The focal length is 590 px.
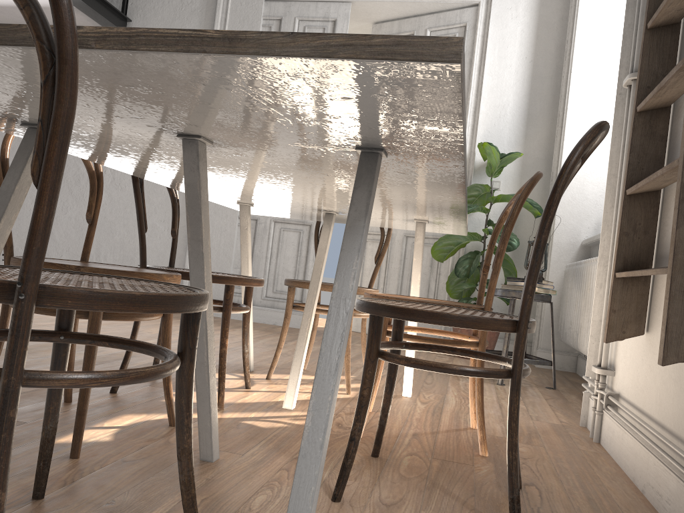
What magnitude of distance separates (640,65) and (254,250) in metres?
3.76

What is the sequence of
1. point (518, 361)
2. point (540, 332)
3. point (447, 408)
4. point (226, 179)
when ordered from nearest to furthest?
point (518, 361)
point (226, 179)
point (447, 408)
point (540, 332)

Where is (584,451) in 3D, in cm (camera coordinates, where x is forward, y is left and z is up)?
(201, -82, -65)

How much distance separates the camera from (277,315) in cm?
503

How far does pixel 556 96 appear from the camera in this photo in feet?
15.3

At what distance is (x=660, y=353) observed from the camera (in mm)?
1315

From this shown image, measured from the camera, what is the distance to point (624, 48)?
8.02 feet

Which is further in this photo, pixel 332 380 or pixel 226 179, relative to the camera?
pixel 226 179

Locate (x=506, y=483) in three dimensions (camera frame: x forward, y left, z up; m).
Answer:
(1.58, -0.44, -0.59)

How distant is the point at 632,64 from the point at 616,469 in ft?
4.85

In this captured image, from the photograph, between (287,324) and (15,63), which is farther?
(287,324)

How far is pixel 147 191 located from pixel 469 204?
2862 mm

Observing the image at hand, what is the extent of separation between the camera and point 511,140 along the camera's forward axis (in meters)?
4.72

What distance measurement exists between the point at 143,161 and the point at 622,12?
3.94 m

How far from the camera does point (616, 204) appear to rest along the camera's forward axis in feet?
7.38

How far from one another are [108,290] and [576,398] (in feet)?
9.38

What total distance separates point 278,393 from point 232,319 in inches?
110

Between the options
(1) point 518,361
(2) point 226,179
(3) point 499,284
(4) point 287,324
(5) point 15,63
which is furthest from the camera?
(3) point 499,284

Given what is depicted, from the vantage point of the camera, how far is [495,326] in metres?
1.26

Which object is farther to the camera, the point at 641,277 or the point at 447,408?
the point at 447,408

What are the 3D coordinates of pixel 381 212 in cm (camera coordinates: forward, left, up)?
(220, -15, 18)

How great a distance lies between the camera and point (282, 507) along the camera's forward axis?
125 centimetres

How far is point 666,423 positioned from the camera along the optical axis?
5.15 ft
